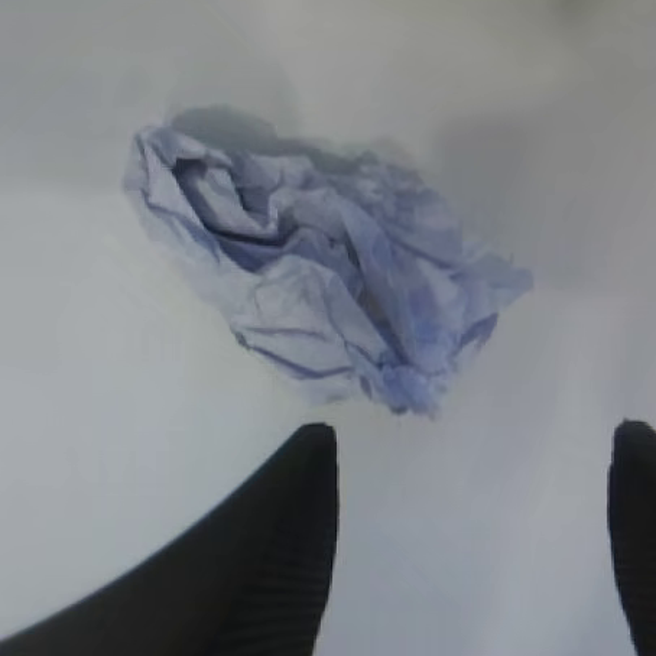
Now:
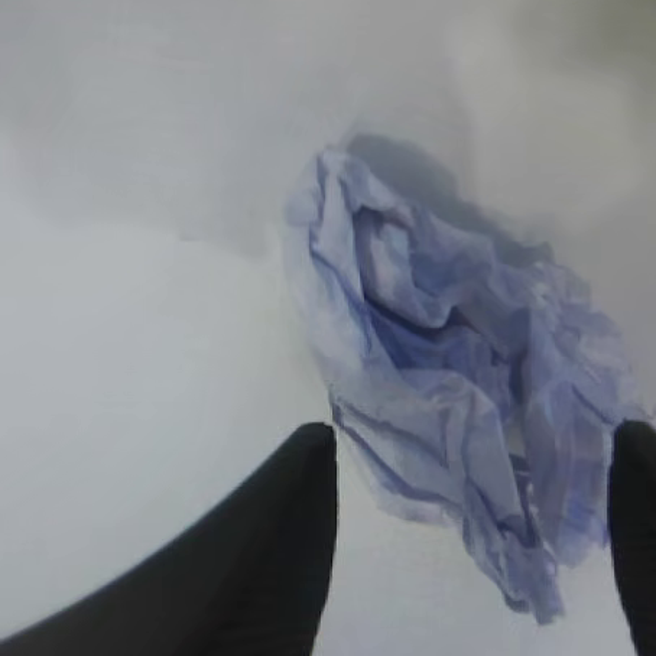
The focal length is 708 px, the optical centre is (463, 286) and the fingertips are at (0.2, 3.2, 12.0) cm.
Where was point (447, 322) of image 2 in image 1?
[280, 227]
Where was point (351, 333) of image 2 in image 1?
[201, 255]
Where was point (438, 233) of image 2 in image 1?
[261, 167]
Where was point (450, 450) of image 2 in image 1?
[322, 324]
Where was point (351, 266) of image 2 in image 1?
[186, 207]
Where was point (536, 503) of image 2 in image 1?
[400, 338]
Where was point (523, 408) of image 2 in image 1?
[361, 269]
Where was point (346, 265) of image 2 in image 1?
[181, 208]
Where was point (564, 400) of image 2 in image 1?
[382, 249]
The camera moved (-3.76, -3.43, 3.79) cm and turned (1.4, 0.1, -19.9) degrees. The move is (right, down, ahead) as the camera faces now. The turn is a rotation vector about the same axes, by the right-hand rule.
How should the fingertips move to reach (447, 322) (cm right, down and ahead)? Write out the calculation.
In image 1: (280, 227)
Lens distortion: small
Corrected for the turn = (280, 227) rotated by (-1.4, -0.1, 19.9) degrees = (307, 185)
Parallax in x = 307 - 447 = -140 px
Pixels from centre = 307 - 463 = -156 px
Depth = (focal length * move right - pixels from centre * move ahead) / parallax = (708 * (-3.76) - (-156) * 3.79) / (-140) = (-2662.08 - (-591.24)) / (-140) = -2070.84 / (-140) = 14.8 cm
Right of the camera = (x - centre x) * depth / focal length = (447 - 463) * 14.8 / 708 = -0.3 cm
Down from the camera = (y - centre y) * depth / focal length = (322 - 286) * 14.8 / 708 = 0.8 cm
Offset = (right, down, depth) - fingertips = (-0.3, 0.8, 14.8) - (0.2, 3.2, 12.0) = (-0.5, -2.4, 2.8) cm
Between the fingers? no
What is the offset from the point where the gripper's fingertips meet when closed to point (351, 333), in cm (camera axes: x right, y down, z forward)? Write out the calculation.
In image 1: (201, 255)
Lens distortion: small
Corrected for the turn = (201, 255) rotated by (-1.4, -0.1, 19.9) degrees = (223, 185)
Parallax in y = 185 - 333 = -148 px
Pixels from centre = 185 - 286 = -101 px
Depth = (focal length * move down - pixels from centre * move ahead) / parallax = (708 * (-3.43) - (-101) * 3.79) / (-148) = (-2428.44 - (-382.79)) / (-148) = -2045.65 / (-148) = 13.8 cm
Right of the camera = (x - centre x) * depth / focal length = (351 - 463) * 13.8 / 708 = -2.2 cm
Down from the camera = (y - centre y) * depth / focal length = (333 - 286) * 13.8 / 708 = 0.9 cm
Offset = (right, down, depth) - fingertips = (-2.2, 0.9, 13.8) - (0.2, 3.2, 12.0) = (-2.4, -2.3, 1.8) cm
Between the fingers? no
